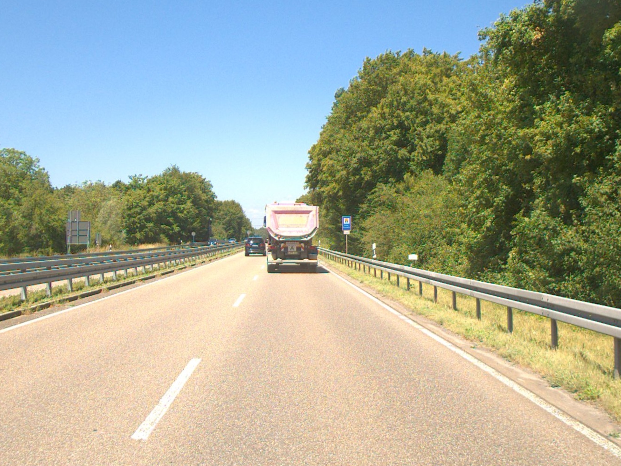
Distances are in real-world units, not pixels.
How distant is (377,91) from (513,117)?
3674cm

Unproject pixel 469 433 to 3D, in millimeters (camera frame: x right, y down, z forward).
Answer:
(1267, 1522, 6016)

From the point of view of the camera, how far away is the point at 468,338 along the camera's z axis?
11900 millimetres

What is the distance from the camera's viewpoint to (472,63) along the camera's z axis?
76.7 feet

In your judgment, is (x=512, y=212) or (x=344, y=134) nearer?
(x=512, y=212)

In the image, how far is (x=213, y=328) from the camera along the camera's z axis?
13.0m

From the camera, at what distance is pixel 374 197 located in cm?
4928

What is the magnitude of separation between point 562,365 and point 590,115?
7.48m

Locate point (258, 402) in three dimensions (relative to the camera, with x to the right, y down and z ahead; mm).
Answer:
(-503, 1545, 7183)

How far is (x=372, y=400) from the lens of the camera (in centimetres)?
731

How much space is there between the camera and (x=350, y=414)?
656cm

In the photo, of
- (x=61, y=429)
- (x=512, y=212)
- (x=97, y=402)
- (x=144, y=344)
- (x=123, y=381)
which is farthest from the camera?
(x=512, y=212)

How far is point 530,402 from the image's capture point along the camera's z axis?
23.4ft

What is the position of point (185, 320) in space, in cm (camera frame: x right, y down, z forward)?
(-241, 161, 1445)

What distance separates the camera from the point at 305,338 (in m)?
11.8

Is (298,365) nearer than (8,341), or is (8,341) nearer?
(298,365)

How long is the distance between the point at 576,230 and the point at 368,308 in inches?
188

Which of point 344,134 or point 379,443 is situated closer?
point 379,443

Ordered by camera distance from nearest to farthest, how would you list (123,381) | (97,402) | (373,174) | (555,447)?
(555,447), (97,402), (123,381), (373,174)

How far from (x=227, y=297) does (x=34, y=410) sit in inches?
529

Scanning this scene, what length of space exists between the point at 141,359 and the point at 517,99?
43.7 ft

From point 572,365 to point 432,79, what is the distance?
46.0 metres

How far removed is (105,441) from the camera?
575 centimetres
